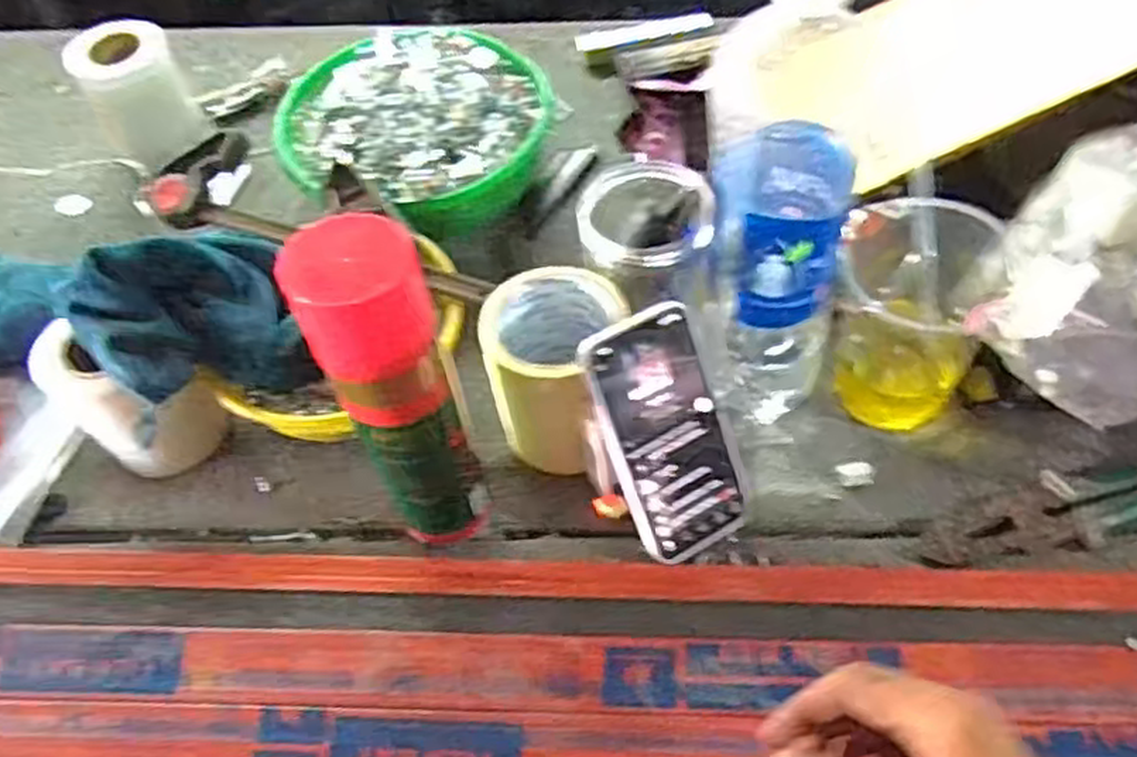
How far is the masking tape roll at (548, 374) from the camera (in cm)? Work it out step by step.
Edge pixels: (555, 266), (556, 475)
Physical span across the line of sight ≈ 14.5 cm
Apparent span = √((556 - 555)² + (475 - 266)²) = 209 px
Focal length ≈ 850 px
Depth = focal length × physical span / apparent span = 850 × 14.5 / 209 = 59.0 cm
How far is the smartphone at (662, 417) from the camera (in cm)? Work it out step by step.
Edge pixels: (615, 323), (698, 557)
Physical span across the line of sight ≈ 16.3 cm
Apparent span = √((698 - 615)² + (557 - 323)²) = 248 px
Depth = focal length × physical span / apparent span = 850 × 16.3 / 248 = 55.9 cm
